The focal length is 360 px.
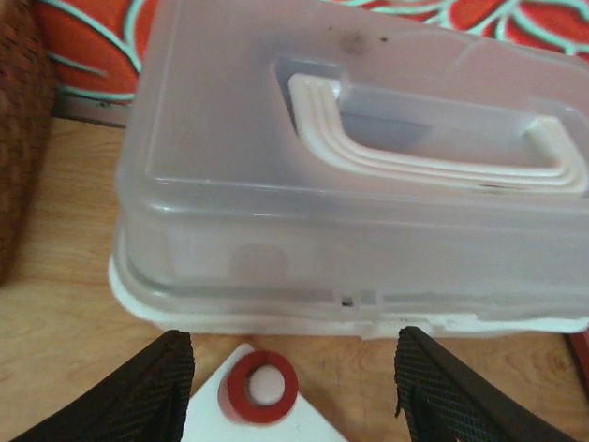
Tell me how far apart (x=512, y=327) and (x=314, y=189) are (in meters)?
0.15

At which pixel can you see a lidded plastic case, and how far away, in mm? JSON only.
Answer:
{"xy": [351, 213], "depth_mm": 118}

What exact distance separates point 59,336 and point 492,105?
249 millimetres

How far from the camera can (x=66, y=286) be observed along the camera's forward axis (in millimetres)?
208

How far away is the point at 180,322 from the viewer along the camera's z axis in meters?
0.15

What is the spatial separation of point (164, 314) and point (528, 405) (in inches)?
10.13

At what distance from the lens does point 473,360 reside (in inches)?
10.12

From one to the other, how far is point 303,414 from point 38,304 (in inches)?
6.25

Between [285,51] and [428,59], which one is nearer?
[285,51]

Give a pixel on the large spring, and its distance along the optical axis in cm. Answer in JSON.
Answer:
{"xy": [234, 390], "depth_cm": 14.7}

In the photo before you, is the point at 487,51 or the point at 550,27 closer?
the point at 487,51

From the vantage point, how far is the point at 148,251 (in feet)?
0.41

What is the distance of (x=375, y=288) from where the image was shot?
0.15 meters

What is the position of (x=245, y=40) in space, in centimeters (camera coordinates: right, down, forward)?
(-2.0, -7.3, 14.6)

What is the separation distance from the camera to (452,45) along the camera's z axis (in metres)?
0.18

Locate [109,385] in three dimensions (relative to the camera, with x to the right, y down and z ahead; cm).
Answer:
(-3.3, 2.9, 6.4)

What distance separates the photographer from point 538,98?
0.585 ft

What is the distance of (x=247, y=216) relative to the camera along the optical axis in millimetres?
111
